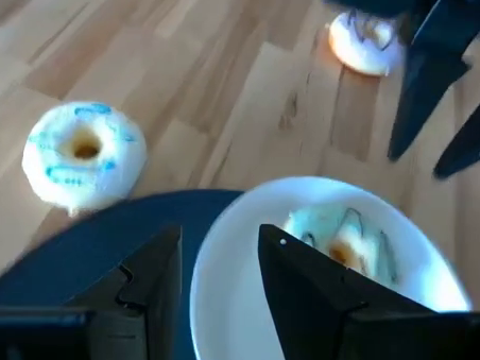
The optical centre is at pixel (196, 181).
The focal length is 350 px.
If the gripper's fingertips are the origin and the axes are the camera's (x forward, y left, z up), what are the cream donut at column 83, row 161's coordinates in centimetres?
12.8, 8.8, 3.3
